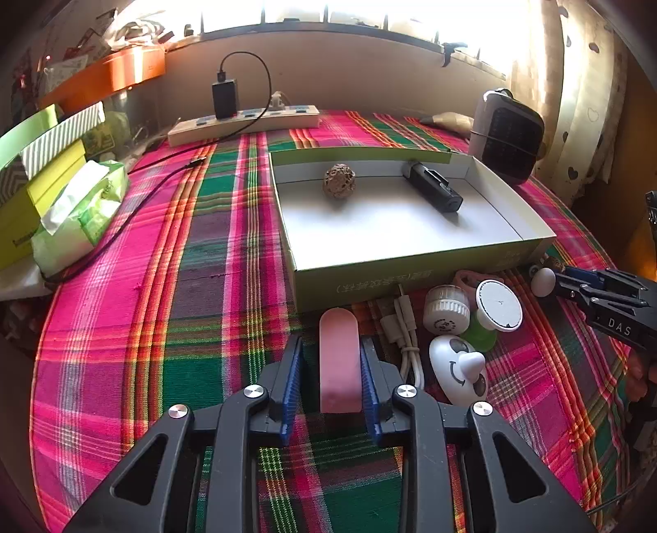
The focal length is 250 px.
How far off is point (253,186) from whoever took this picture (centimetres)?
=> 22.3 centimetres.
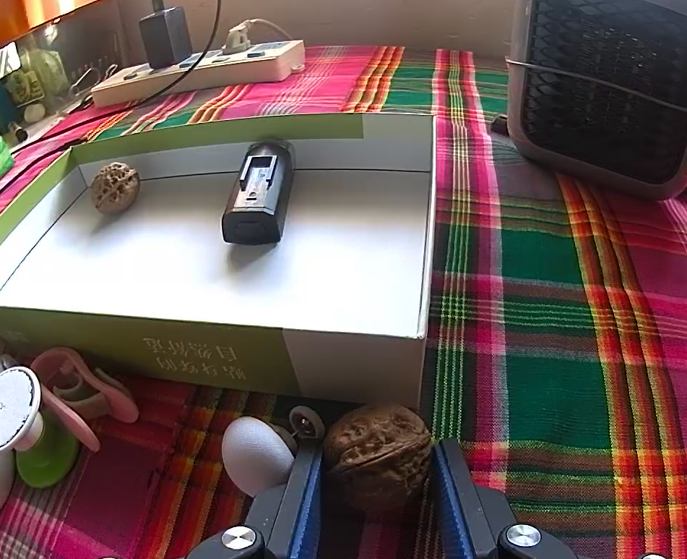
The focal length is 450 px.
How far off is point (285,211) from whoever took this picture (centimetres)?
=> 21.3 centimetres.
